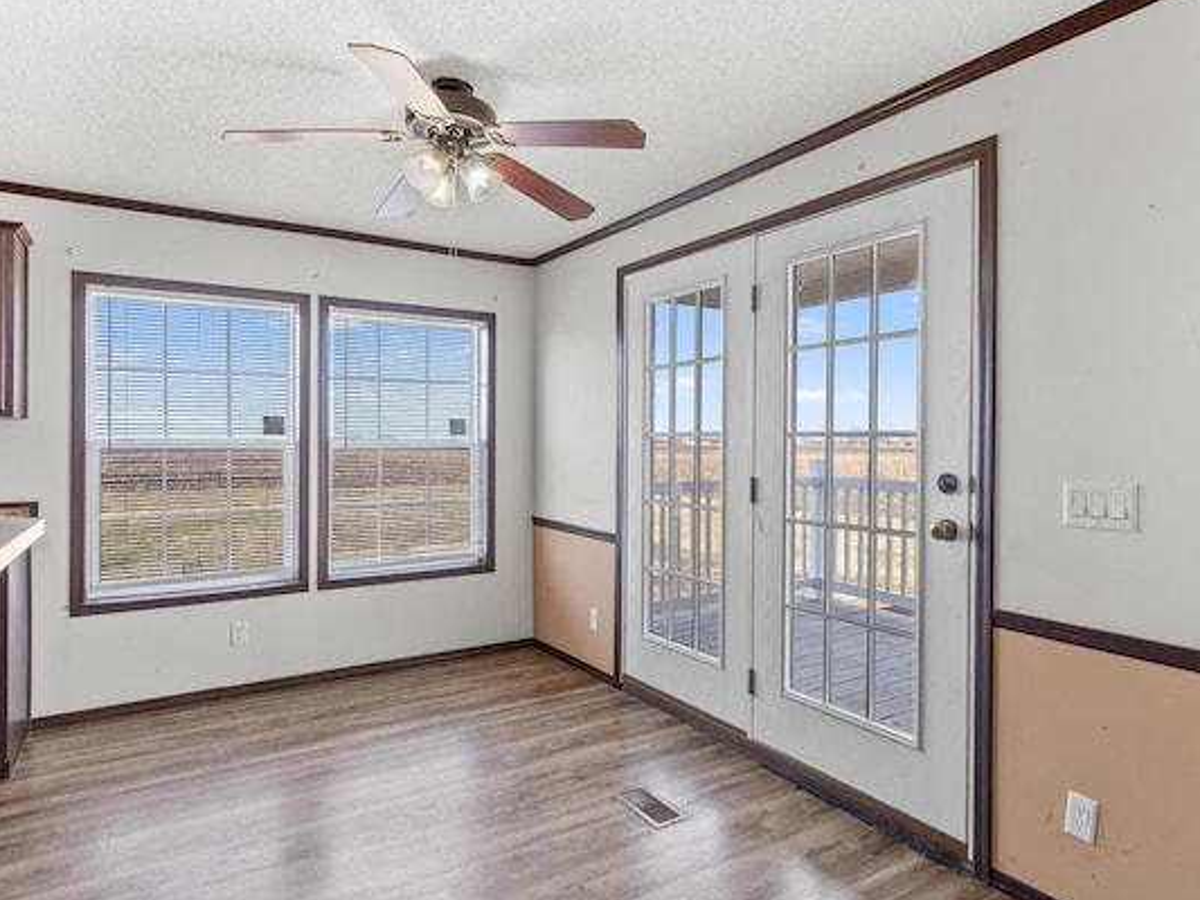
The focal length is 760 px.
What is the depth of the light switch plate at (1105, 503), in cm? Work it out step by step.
Endpoints: (1061, 504), (1139, 507)
True size ≈ 21.6 cm
Size in pixels = √((1139 - 1061)² + (507 - 504)²) = 78 px
Distance = focal length · true size / size in pixels = 760 · 21.6 / 78 = 210.5 cm
